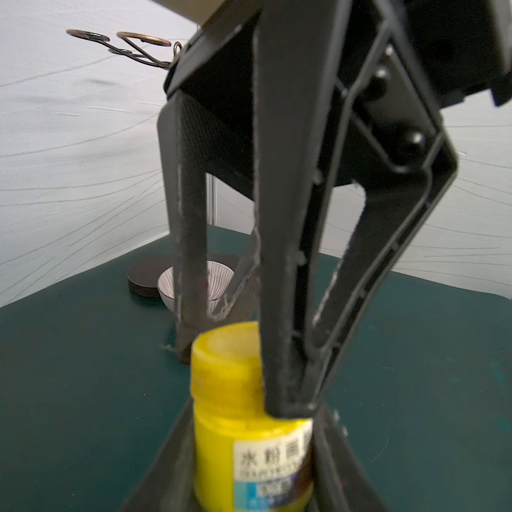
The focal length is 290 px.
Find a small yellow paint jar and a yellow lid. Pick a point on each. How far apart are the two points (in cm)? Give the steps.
Small yellow paint jar: at (252, 466), depth ≈ 6.6 cm
Yellow lid: at (226, 363), depth ≈ 7.0 cm
Offset across the image ≈ 2.2 cm
Depth offset = 7.0 - 6.6 = 0.4 cm
Total distance = √(offset across the image² + depth offset²) = √(2.2² + 0.4²) = 2.2 cm
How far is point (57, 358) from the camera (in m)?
0.34
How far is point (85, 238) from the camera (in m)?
0.53
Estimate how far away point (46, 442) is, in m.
0.26
